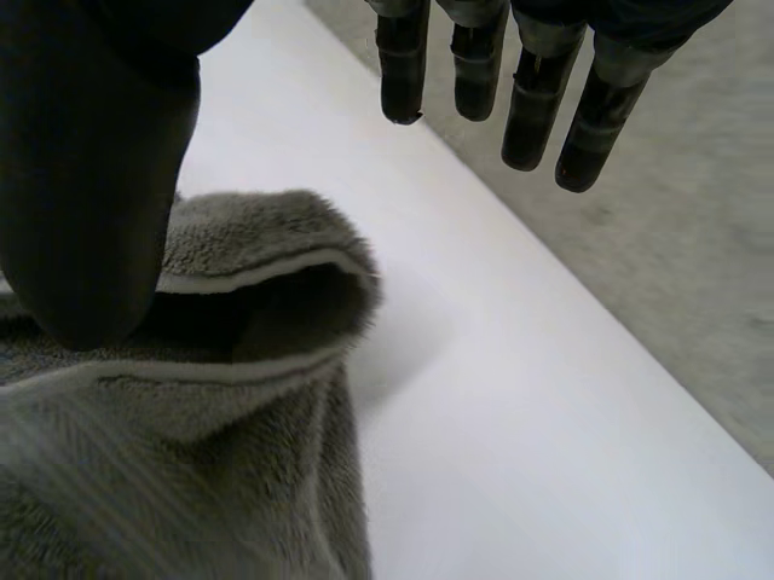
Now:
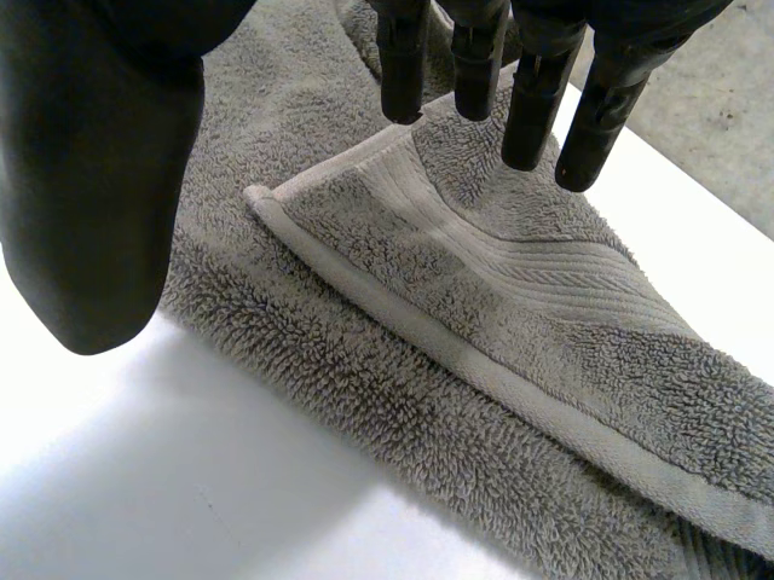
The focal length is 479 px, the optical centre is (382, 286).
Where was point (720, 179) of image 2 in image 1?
[592, 273]
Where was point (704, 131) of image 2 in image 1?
[579, 222]
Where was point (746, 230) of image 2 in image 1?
[613, 330]
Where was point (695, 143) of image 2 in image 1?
[571, 233]
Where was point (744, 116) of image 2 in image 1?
[615, 214]
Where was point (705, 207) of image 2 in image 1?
[574, 305]
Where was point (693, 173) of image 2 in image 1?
[568, 263]
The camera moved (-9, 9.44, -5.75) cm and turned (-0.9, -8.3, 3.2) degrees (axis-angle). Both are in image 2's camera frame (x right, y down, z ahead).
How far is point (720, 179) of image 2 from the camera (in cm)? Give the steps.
Match in image 1: (592, 273)
Lens distortion: small
Without the rotation = (592, 273) rotated by (0.9, 8.3, -3.2) degrees = (680, 249)
Shift in y = 249 − 179 = 70 px
Pixels from centre = 249 − 286 = -37 px
Depth = (focal length × move down − pixels from centre × move ahead) ÷ shift = (479 × 9.44 − (-37) × (-5.75)) ÷ 70 = (4521.76 − 212.75) ÷ 70 = 4309.01 ÷ 70 = 61.6 cm
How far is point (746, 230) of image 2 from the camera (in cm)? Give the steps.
Match in image 1: (613, 330)
Lens distortion: small
Without the rotation = (613, 330) rotated by (0.9, 8.3, -3.2) degrees = (707, 310)
Shift in y = 310 − 230 = 80 px
Pixels from centre = 310 − 286 = 24 px
Depth = (focal length × move down − pixels from centre × move ahead) ÷ shift = (479 × 9.44 − 24 × (-5.75)) ÷ 80 = (4521.76 − (-138)) ÷ 80 = 4659.76 ÷ 80 = 58.2 cm
